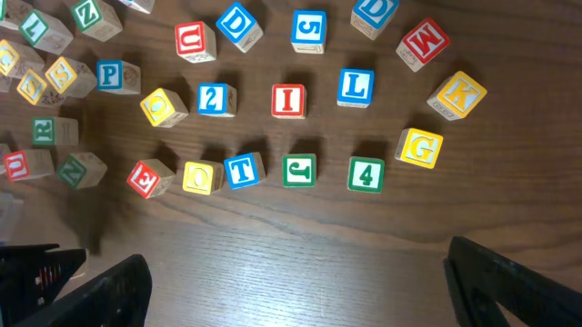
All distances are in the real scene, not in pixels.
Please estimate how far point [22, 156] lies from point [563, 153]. 556 mm.
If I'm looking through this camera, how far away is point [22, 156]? 327 mm.
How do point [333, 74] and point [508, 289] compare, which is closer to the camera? Point [508, 289].
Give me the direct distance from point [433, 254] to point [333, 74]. 207 mm.
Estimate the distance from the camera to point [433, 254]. 293 mm.
